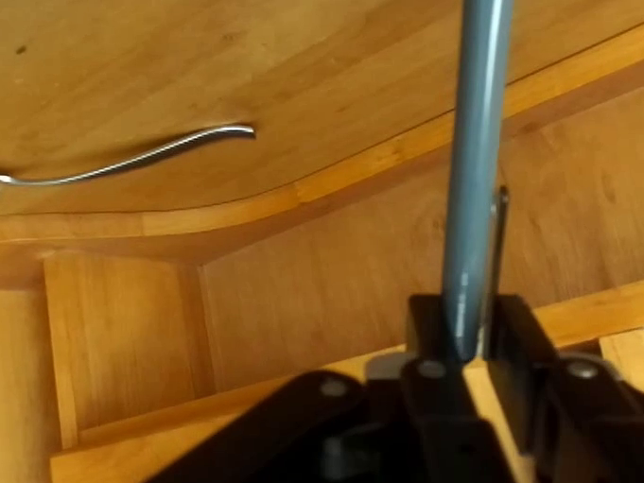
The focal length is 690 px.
<question>how far apart the slanted pen at <478, 131> and the surface at <146, 419>
a: 616 millimetres b: 344 millimetres</question>
<answer>b</answer>
<question>When you look at this photo, can you tell me which of the two, the surface at <414, 425> or the slanted pen at <478, 131>, is positioned farther away from the camera that took it?
a: the slanted pen at <478, 131> b: the surface at <414, 425></question>
<answer>a</answer>
<question>please estimate depth for the surface at <46, 47>
a: 169 millimetres b: 302 millimetres</question>
<answer>b</answer>
